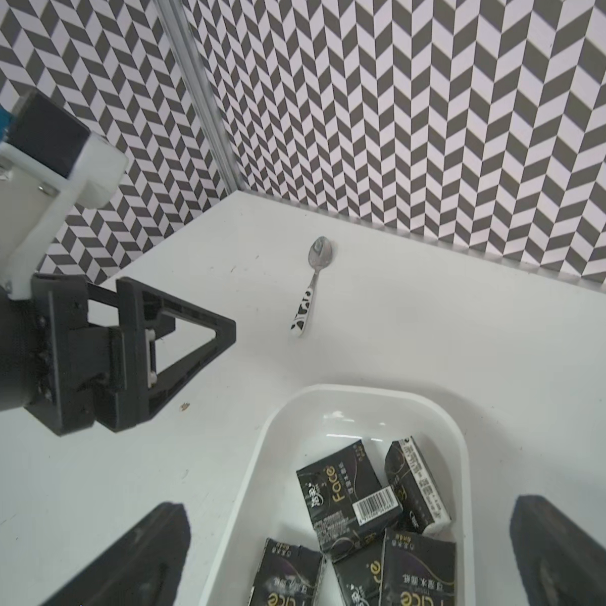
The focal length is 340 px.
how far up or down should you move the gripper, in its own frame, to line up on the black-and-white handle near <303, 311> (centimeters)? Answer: 11.0 down
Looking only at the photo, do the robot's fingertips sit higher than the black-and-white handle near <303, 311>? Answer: no
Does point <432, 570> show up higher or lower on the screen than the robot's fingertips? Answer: lower
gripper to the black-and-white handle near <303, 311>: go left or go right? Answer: left
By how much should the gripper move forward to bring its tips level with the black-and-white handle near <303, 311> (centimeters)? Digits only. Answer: 33.5
